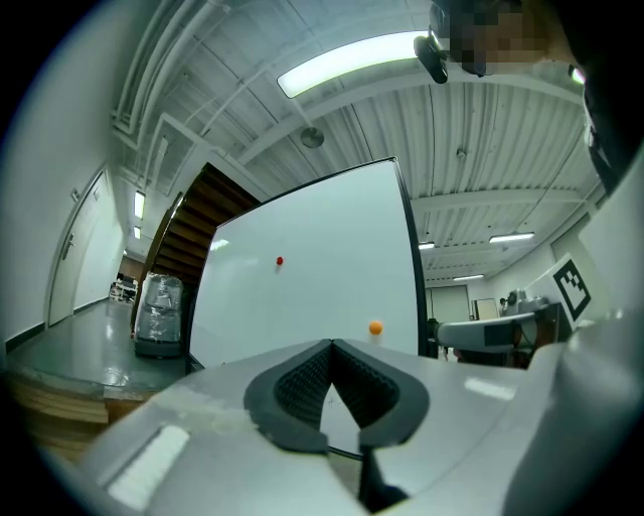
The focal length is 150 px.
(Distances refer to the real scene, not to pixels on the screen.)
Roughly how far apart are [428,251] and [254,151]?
3520mm

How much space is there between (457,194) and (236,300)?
2704 millimetres

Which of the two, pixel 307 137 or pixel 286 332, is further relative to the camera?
pixel 307 137

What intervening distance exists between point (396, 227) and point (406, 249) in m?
0.07

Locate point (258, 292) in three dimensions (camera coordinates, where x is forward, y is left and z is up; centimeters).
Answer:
(53.7, 24.9, -13.0)

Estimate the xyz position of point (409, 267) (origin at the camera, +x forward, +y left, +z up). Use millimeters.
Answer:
(336, -202, -23)

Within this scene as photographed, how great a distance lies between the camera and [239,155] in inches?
54.27

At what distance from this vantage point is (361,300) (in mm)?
364

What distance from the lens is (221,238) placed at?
842 millimetres

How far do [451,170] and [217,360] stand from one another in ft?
8.95

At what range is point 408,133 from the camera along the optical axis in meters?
1.15

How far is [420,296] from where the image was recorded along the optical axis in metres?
0.30

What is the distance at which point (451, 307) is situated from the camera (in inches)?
132.54

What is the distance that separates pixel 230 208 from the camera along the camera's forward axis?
1.95 meters

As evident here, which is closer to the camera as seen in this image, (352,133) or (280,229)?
(280,229)

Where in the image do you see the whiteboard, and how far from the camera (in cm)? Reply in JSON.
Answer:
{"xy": [312, 271], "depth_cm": 45.7}

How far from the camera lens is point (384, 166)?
18.19 inches
